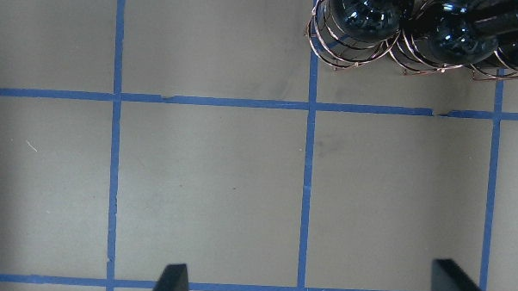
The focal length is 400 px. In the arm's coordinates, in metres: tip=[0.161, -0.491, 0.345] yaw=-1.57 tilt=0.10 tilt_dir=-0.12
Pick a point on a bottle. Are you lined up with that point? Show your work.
Bottle: at (366, 3)
Going straight down, the gripper lands at: (284, 171)
Gap right in the image ≈ 0.064 m
Gap up in the image ≈ 0.155 m
Image right, in the arm's axes = (cos(yaw), sin(yaw)) = (cos(-1.57), sin(-1.57)) = (0.001, -1.000)
Image up, in the arm's axes = (-sin(yaw), cos(yaw)) = (1.000, 0.001)
Move = gap right × image right + gap up × image up = 0.064 × (0.001, -1.000) + 0.155 × (1.000, 0.001) = (0.155, -0.064) m
Target = tip + move = (0.161, -0.491) + (0.155, -0.064) = (0.316, -0.555) m
Distance to move = √(0.155² + (-0.064)²) = 0.168 m
Lined up (within 0.02 m)? 0.168 ≥ 0.02, so no
